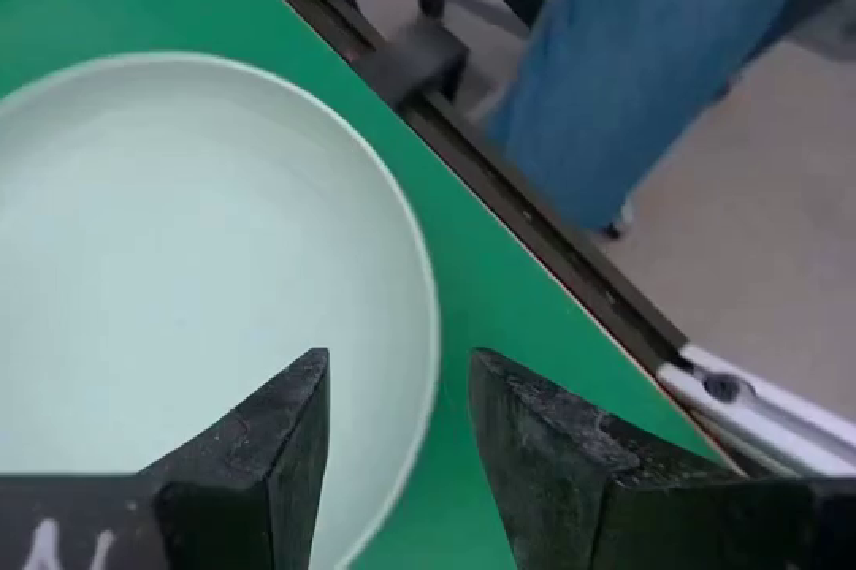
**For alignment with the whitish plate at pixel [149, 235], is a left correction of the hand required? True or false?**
True.

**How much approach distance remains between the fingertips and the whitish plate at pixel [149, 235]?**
104 millimeters more.

